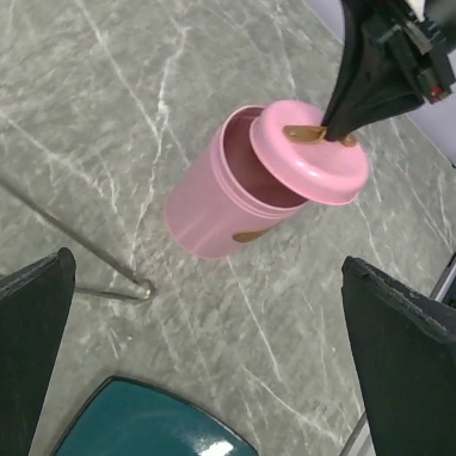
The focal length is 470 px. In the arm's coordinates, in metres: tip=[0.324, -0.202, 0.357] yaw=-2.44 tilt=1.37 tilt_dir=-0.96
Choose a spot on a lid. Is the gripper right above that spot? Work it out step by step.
Lid: at (326, 171)
Spot straight below the gripper: (73, 379)
Error right in the image ≈ 0.144 m
Error up in the image ≈ 0.140 m
Image right, in the arm's axes = (cos(yaw), sin(yaw)) = (cos(-2.44), sin(-2.44)) = (-0.764, -0.645)
Image up, in the arm's axes = (-sin(yaw), cos(yaw)) = (0.645, -0.764)
Move = error right * image right + error up * image up = 0.144 * (-0.764, -0.645) + 0.140 * (0.645, -0.764) = (-0.020, -0.200) m
Goal = tip + move = (0.324, -0.202) + (-0.020, -0.200) = (0.304, -0.402) m
Distance to move = sqrt((-0.020)^2 + (-0.200)^2) = 0.201 m
Lined up (within 0.02 m)? 0.201 >= 0.02, so no
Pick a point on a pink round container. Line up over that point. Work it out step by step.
Pink round container: at (254, 177)
Spot straight below the gripper: (73, 379)
Error right in the image ≈ 0.105 m
Error up in the image ≈ 0.152 m
Image right, in the arm's axes = (cos(yaw), sin(yaw)) = (cos(-2.44), sin(-2.44)) = (-0.764, -0.645)
Image up, in the arm's axes = (-sin(yaw), cos(yaw)) = (0.645, -0.764)
Move = error right * image right + error up * image up = 0.105 * (-0.764, -0.645) + 0.152 * (0.645, -0.764) = (0.018, -0.184) m
Goal = tip + move = (0.324, -0.202) + (0.018, -0.184) = (0.342, -0.386) m
Distance to move = sqrt(0.018^2 + (-0.184)^2) = 0.185 m
Already lined up (within 0.02 m)? 0.185 >= 0.02, so no
